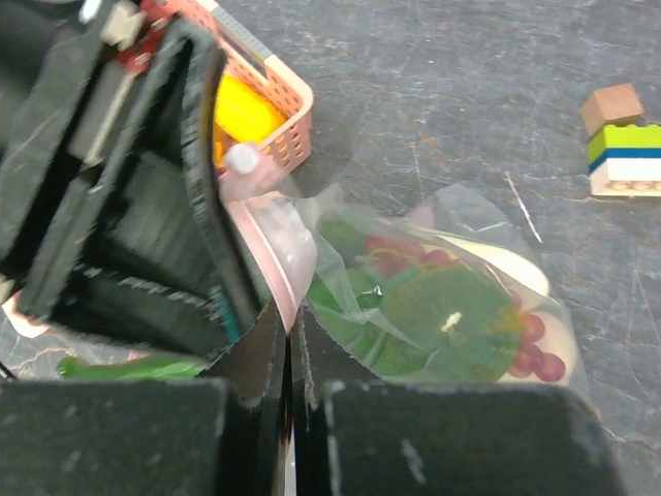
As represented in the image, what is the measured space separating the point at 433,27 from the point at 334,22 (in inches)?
4.08

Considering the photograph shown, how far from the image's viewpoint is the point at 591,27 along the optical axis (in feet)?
1.487

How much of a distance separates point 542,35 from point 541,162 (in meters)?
0.139

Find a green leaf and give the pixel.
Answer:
(442, 315)

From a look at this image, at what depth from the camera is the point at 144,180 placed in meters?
0.129

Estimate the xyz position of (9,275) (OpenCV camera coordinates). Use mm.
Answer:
(-87, 7, 114)

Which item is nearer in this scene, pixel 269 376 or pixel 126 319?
pixel 269 376

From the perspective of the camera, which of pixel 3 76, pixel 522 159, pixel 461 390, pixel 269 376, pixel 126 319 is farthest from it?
pixel 522 159

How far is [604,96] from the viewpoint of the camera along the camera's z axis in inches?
15.66

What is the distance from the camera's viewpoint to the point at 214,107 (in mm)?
124

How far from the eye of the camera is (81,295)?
130 millimetres

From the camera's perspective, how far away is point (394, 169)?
1.392ft

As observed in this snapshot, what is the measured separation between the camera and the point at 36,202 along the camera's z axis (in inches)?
4.47

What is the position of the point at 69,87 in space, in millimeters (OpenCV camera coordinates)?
(-66, -40, 107)

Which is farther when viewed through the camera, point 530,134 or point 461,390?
point 530,134

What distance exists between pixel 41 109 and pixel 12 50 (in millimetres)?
24

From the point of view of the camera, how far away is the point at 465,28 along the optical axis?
1.524 ft

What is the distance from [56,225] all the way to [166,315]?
45mm
